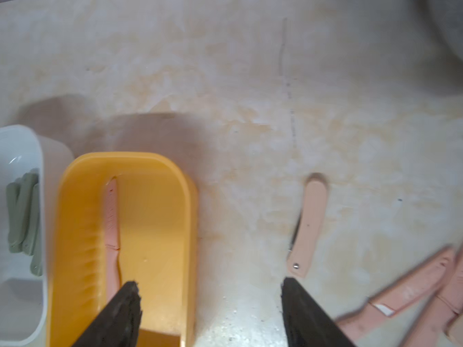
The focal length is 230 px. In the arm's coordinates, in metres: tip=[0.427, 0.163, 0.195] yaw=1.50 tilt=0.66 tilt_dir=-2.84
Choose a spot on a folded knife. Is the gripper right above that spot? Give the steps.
Folded knife: pixel (309, 225)
Where the gripper would land: (249, 238)
Gap right in the picture: about 0.065 m
Gap up in the picture: about 0.016 m
Picture right, in the arm's axes = (cos(yaw), sin(yaw)) = (cos(1.50), sin(1.50)) = (0.071, 0.997)
Picture up, in the arm's axes = (-sin(yaw), cos(yaw)) = (-0.997, 0.071)
Move = gap right * picture right + gap up * picture up = 0.065 * (0.071, 0.997) + 0.016 * (-0.997, 0.071) = (-0.011, 0.066) m
Goal = tip + move = (0.427, 0.163) + (-0.011, 0.066) = (0.416, 0.229) m
Distance to move = sqrt((-0.011)^2 + 0.066^2) = 0.067 m
Lined up (within 0.02 m)? 0.067 >= 0.02, so no
